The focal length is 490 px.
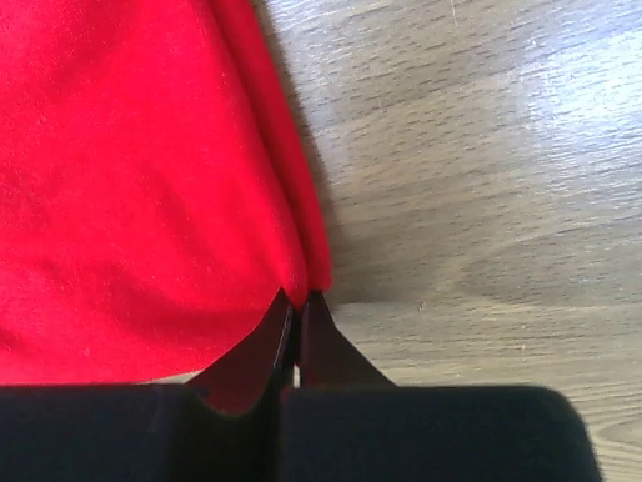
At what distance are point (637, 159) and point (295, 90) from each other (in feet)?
0.260

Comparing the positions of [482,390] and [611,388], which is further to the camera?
[611,388]

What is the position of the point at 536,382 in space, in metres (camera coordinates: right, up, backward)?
(0.067, -0.044, -0.153)

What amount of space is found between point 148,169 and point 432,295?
8.7 centimetres

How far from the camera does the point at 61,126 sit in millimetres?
129

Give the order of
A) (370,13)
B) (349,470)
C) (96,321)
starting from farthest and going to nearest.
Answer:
(96,321) > (370,13) > (349,470)

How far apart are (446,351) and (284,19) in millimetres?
107

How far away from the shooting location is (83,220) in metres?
0.146

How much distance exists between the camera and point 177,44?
0.111 meters

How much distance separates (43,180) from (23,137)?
13 millimetres

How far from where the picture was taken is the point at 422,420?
0.107 feet

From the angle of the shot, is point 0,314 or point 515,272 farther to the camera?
point 0,314

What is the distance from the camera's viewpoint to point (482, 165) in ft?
0.384

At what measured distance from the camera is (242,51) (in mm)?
111

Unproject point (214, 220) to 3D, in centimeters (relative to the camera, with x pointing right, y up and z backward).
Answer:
(-2.9, 0.6, -13.5)

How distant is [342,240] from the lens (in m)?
0.138

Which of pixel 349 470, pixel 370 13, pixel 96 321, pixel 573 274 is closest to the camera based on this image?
pixel 349 470

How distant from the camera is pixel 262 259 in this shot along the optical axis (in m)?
0.138

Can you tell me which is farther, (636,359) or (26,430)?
(636,359)

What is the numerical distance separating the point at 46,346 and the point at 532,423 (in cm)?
18.8

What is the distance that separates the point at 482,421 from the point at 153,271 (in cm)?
13.3

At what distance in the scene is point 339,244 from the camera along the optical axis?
13.9cm

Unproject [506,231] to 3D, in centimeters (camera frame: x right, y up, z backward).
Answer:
(4.8, 0.2, -12.5)
